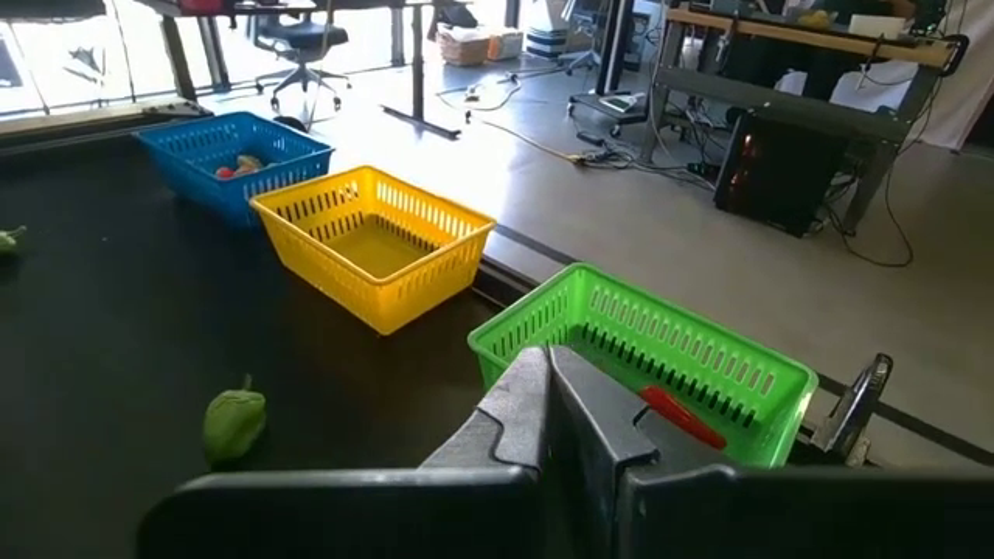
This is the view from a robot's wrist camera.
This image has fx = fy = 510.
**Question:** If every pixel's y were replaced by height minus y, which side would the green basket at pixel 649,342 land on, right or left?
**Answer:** Right.

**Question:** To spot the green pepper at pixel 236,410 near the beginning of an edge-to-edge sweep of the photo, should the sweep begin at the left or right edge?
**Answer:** Left.

